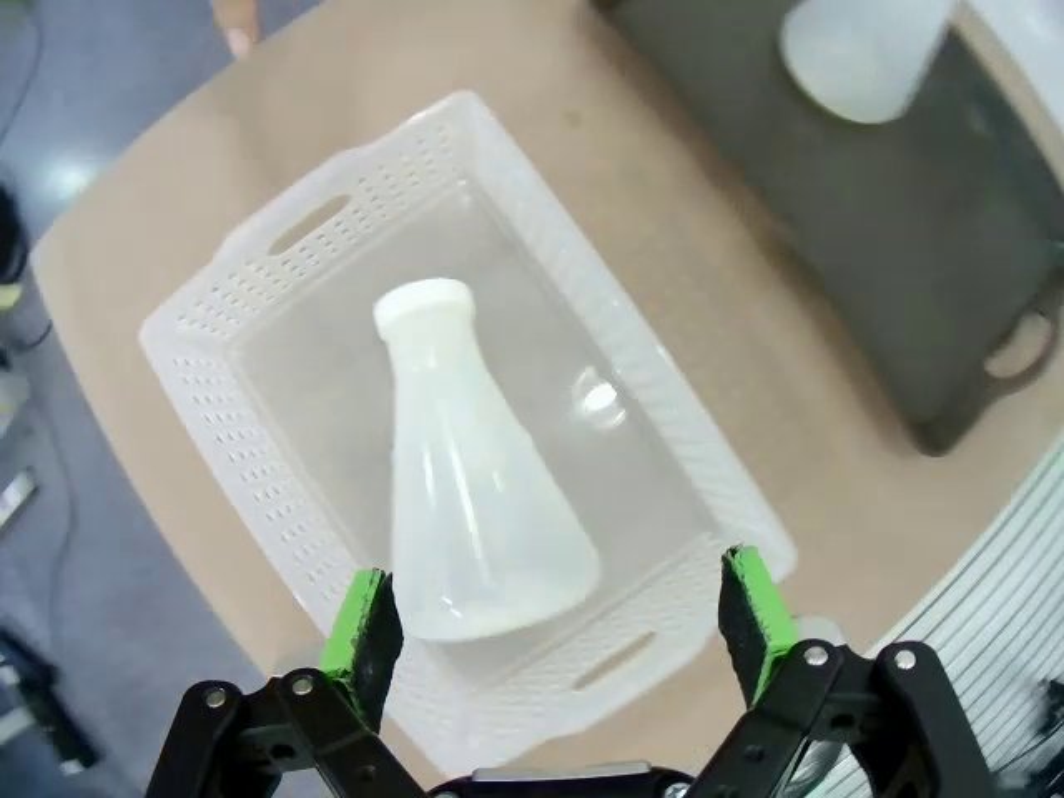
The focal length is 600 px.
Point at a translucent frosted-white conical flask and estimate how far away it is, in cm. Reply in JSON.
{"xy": [492, 552], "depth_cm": 25.1}
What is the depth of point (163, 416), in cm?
33.5
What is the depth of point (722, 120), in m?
0.349
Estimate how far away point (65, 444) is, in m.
1.177
